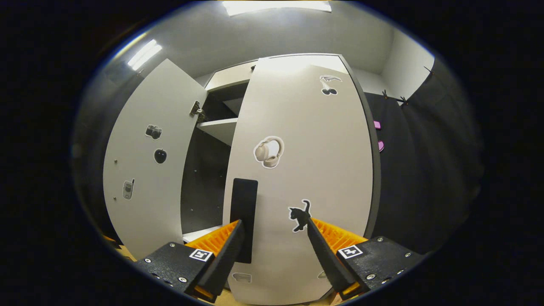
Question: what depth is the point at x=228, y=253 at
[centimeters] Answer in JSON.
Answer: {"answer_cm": 8.5}

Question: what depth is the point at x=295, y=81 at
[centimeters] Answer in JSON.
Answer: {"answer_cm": 28.2}

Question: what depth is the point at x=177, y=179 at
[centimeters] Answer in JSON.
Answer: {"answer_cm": 32.7}

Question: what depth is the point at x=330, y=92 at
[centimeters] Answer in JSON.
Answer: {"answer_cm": 25.3}

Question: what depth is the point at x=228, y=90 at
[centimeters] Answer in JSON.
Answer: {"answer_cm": 41.0}

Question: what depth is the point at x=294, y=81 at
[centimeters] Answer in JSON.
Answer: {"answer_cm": 28.2}

